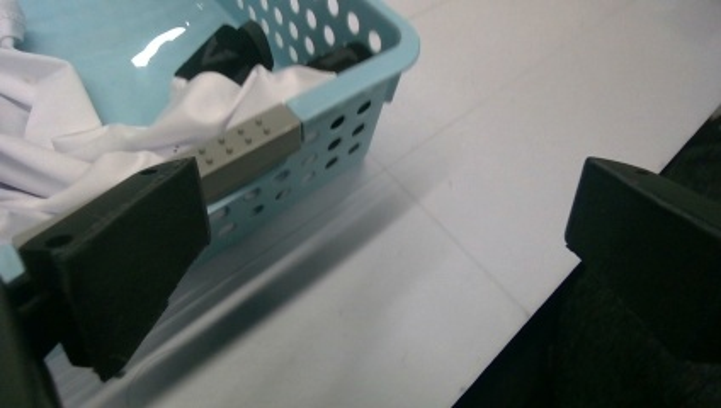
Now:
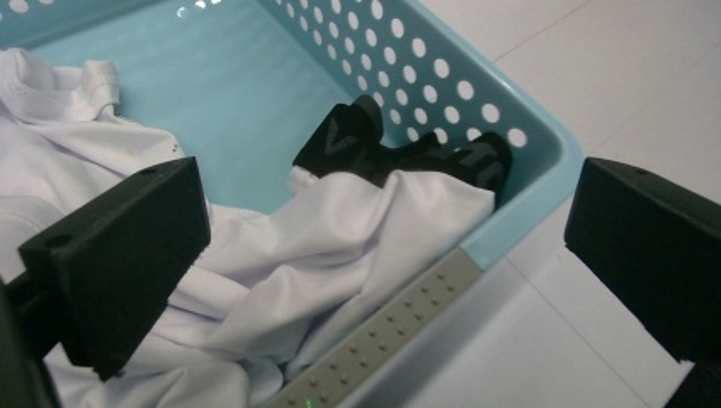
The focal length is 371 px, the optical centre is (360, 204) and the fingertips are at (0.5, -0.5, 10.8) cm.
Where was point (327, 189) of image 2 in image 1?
[193, 86]
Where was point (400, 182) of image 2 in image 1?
[258, 75]
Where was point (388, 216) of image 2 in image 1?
[243, 101]
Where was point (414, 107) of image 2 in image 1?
[303, 39]
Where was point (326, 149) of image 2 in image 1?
[203, 60]
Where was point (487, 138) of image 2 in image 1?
[350, 45]
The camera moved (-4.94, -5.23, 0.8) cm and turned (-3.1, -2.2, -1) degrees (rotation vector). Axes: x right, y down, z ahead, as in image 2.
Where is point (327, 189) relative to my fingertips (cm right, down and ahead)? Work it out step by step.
Match in image 1: (193, 86)
Lens distortion: small
With the camera's turn undone = (193, 86) rotated by (3.1, 2.2, 1) degrees = (209, 63)
Disparity in y = 63 - 189 = -126 px
Pixels from centre = 63 - 204 = -141 px
Depth = (focal length × move down - pixels from centre × move ahead) / disparity = (371 × (-5.23) - (-141) × 0.8) / (-126) = (-1940.33 - (-112.8)) / (-126) = -1827.53 / (-126) = 14.5 cm
Right of the camera = (x - centre x) × depth / focal length = (327 - 360) × 14.5 / 371 = -1.3 cm
Down from the camera = (y - centre y) × depth / focal length = (189 - 204) × 14.5 / 371 = -0.6 cm
Offset = (right, down, depth) - fingertips = (-1.3, -0.6, 14.5) - (0.5, -0.5, 10.8) = (-1.8, -0.1, 3.7) cm
If I closed now, would that point be between the fingertips? no
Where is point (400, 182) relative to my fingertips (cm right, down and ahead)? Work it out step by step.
Match in image 1: (258, 75)
Lens distortion: small
With the camera's turn undone = (258, 75) rotated by (3.1, 2.2, 1) degrees = (274, 52)
Disparity in y = 52 - 182 = -130 px
Pixels from centre = 52 - 204 = -152 px
Depth = (focal length × move down - pixels from centre × move ahead) / disparity = (371 × (-5.23) - (-152) × 0.8) / (-130) = (-1940.33 - (-121.6)) / (-130) = -1818.73 / (-130) = 14.0 cm
Right of the camera = (x - centre x) × depth / focal length = (400 - 360) × 14.0 / 371 = 1.5 cm
Down from the camera = (y - centre y) × depth / focal length = (182 - 204) × 14.0 / 371 = -0.8 cm
Offset = (right, down, depth) - fingertips = (1.5, -0.8, 14.0) - (0.5, -0.5, 10.8) = (1.0, -0.3, 3.2) cm
If I closed now, would that point be between the fingertips? no
